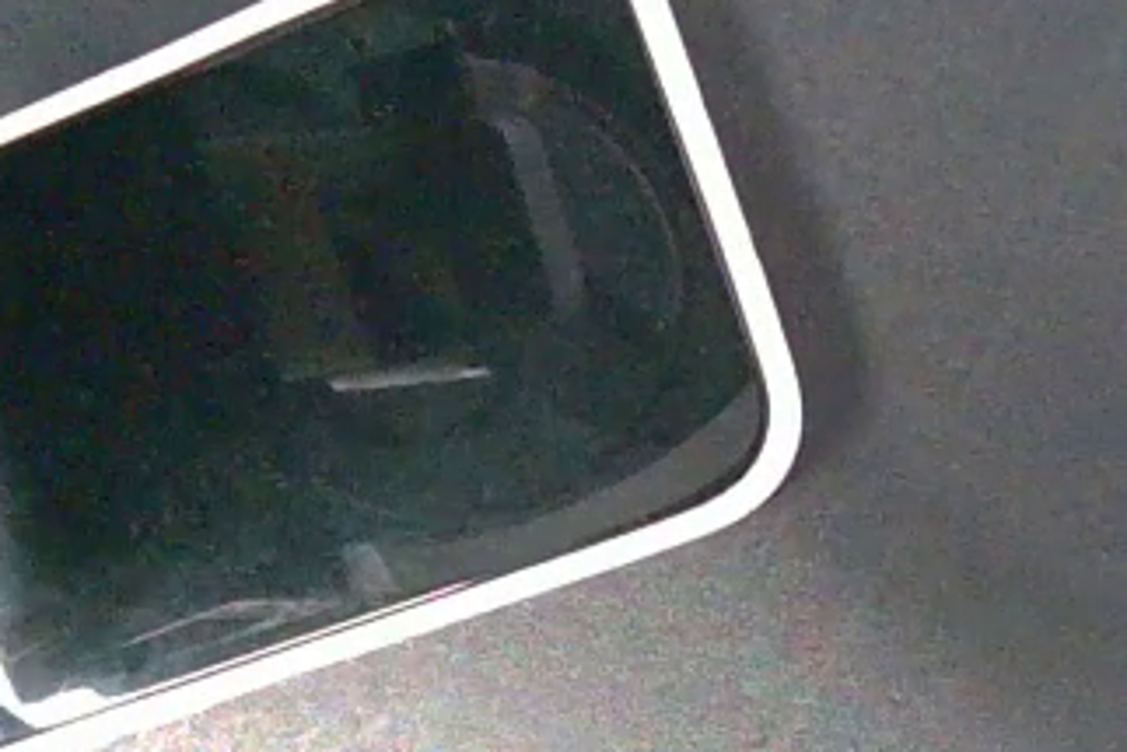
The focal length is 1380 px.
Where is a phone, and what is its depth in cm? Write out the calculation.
Position in the image: (348, 327)
Edge pixels: (75, 90), (294, 673)
Size in pixels = √((294 − 75)² + (673 − 90)²) = 623 px
Physical size ≈ 7.6 cm
Distance from the camera = focal length × physical size / size in pixels = 1380 × 7.6 / 623 = 16.8 cm
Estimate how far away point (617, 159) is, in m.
0.160
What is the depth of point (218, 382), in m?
0.166
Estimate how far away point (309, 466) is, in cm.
16.7
